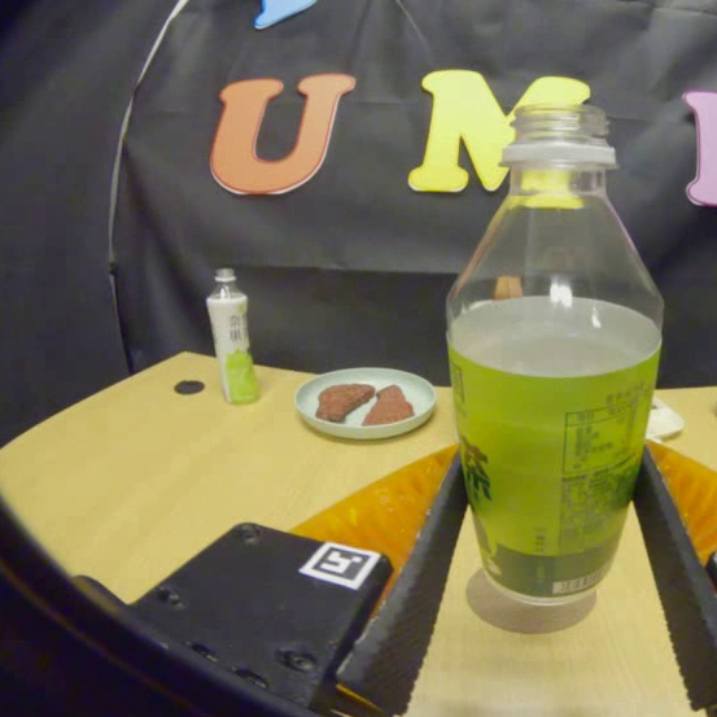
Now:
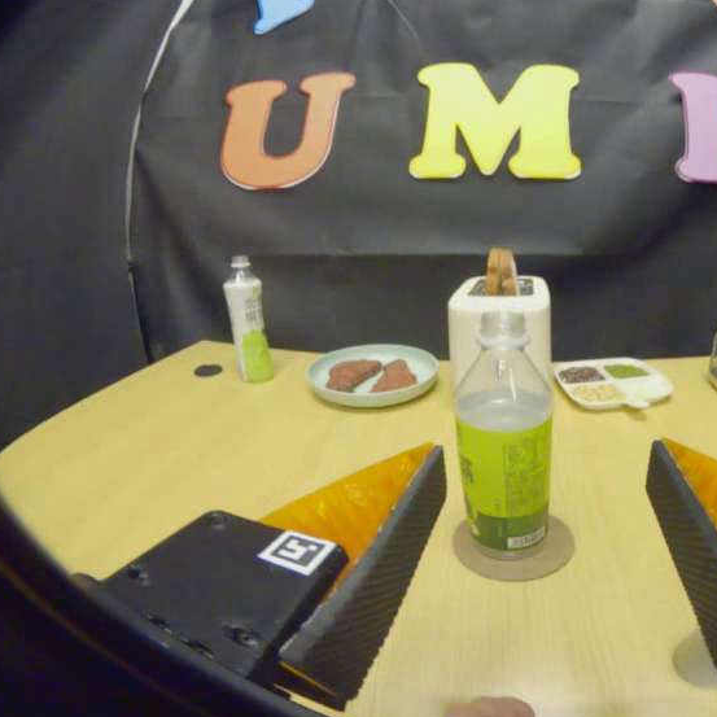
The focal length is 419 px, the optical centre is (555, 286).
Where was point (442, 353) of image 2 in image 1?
[442, 379]
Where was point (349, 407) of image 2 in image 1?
[340, 438]
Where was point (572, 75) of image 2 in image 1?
[582, 89]
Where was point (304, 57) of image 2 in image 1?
[303, 56]
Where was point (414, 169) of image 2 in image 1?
[413, 181]
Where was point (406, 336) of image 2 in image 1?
[401, 360]
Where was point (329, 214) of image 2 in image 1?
[322, 225]
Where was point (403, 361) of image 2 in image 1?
[398, 387]
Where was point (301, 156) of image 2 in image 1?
[295, 161]
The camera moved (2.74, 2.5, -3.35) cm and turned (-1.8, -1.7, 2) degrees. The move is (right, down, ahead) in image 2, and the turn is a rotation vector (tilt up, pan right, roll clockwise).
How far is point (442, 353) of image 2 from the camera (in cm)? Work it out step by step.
In image 1: (442, 379)
Lens distortion: too large to triangulate
Estimated depth ≈ 77.1 cm
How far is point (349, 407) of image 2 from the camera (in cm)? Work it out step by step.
In image 1: (340, 438)
Lens distortion: too large to triangulate
Estimated depth ≈ 46.4 cm
